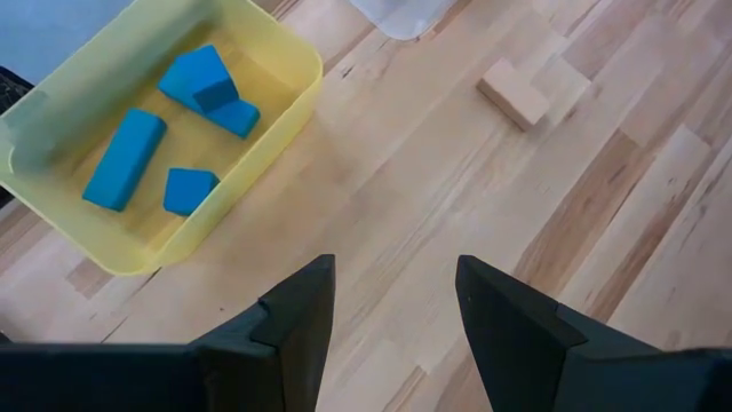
Seen in the photo, is the blue bar block at pixel 141,131 positioned left or right of the plain wood cube at pixel 504,86? Format: JSON
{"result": "left"}
Which is it in the photo: is the plain wood cube at pixel 504,86 to the left or to the right of the yellow bin at pixel 57,127? Format: JSON
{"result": "right"}
Would the gripper fingertips overshoot the yellow bin at pixel 57,127 given a forward move of 9.6 inches? Format: JSON
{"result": true}
In which vertical direction within the image would the gripper move away from the plain wood cube at pixel 504,86? Format: JSON
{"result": "down"}
